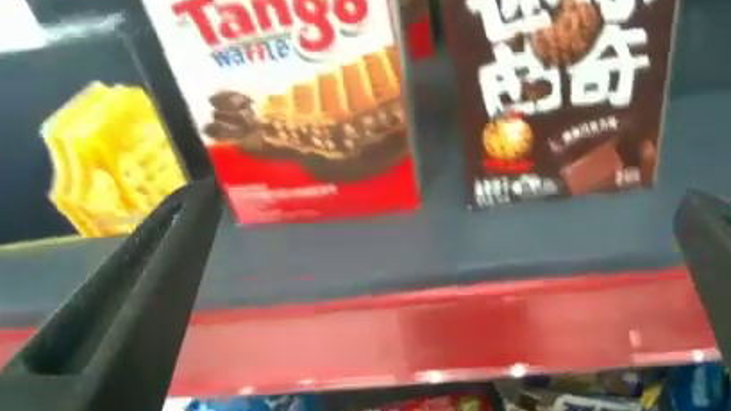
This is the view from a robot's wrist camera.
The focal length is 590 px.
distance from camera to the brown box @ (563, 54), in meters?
About 0.243m.
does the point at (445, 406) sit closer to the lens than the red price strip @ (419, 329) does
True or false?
False.
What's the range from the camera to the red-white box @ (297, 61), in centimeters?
About 26.0cm.
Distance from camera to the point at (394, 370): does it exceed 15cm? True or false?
True.
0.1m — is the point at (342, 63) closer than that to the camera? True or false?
False.
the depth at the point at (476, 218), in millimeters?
About 287mm.
